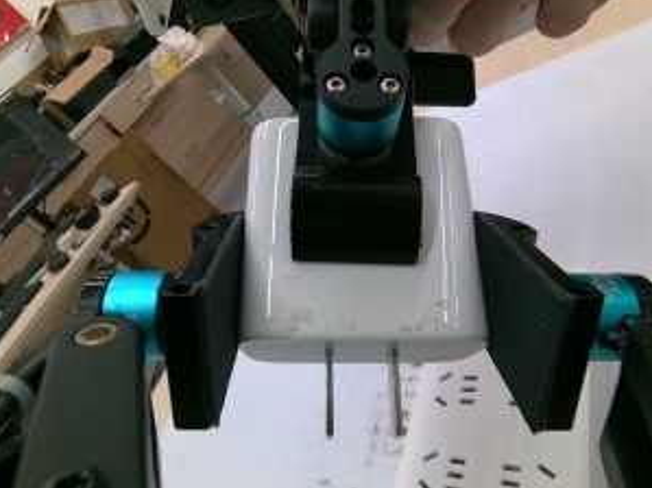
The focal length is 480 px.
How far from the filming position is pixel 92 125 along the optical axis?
7.935 feet

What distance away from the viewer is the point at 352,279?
93mm

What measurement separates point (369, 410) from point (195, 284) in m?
0.257

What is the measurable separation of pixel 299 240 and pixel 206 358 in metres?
0.029

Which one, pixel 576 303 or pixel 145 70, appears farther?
pixel 145 70

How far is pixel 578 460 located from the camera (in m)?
0.189

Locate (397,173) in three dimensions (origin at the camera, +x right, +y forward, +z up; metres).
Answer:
(0.014, 0.092, 0.014)

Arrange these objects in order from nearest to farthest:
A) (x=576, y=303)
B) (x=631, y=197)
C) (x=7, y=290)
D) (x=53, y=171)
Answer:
(x=576, y=303) < (x=631, y=197) < (x=7, y=290) < (x=53, y=171)

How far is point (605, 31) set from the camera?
414 millimetres

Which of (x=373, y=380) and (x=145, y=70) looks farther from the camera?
(x=145, y=70)

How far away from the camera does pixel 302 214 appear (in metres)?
0.091

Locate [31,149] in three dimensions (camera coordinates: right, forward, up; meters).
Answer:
(-1.034, 1.631, 0.333)

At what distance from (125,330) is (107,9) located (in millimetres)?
3420

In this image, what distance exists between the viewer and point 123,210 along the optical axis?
1479 mm

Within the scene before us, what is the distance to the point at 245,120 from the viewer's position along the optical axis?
10.006 feet

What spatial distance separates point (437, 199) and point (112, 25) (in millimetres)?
3376

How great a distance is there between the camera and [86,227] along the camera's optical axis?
59.19 inches

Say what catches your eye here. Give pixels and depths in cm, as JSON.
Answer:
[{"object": "glossy white plug-in charger", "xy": [360, 299], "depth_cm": 9.1}]
